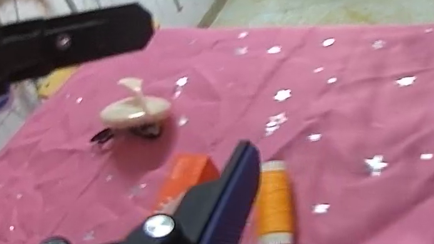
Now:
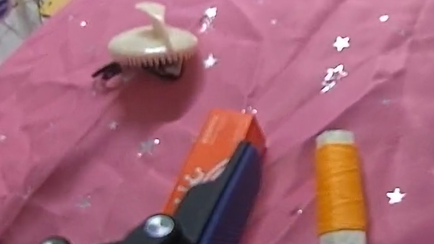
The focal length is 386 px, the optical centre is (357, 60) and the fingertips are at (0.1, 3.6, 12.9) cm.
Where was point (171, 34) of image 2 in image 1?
[147, 102]
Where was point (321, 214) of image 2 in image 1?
[260, 222]
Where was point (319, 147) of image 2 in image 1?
[259, 175]
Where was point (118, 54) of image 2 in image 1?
[109, 121]
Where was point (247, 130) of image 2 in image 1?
[203, 168]
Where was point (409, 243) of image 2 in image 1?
[330, 242]
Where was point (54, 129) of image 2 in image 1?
[62, 185]
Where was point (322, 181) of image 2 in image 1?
[261, 198]
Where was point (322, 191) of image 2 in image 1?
[261, 206]
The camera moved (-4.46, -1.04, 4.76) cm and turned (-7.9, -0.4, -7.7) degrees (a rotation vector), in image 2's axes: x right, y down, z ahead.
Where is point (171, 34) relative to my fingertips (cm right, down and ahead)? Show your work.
Match in image 1: (147, 102)
Lens distortion: too large to triangulate
Estimated depth ≈ 21.7 cm
Right of the camera ≈ -11.5 cm
Down from the camera ≈ -1.6 cm
Offset = (right, down, depth) − fingertips = (-11.5, -1.6, 21.7) − (0.1, 3.6, 12.9) = (-11.6, -5.2, 8.8) cm
If I closed now, would that point be between the fingertips? no
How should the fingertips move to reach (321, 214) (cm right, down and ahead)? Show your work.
Match in image 1: (260, 222)
Lens distortion: too large to triangulate
Estimated depth ≈ 14.7 cm
Right of the camera ≈ -1.5 cm
Down from the camera ≈ 6.2 cm
Offset = (right, down, depth) − fingertips = (-1.5, 6.2, 14.7) − (0.1, 3.6, 12.9) = (-1.6, 2.6, 1.8) cm
If I closed now, would that point be between the fingertips? no
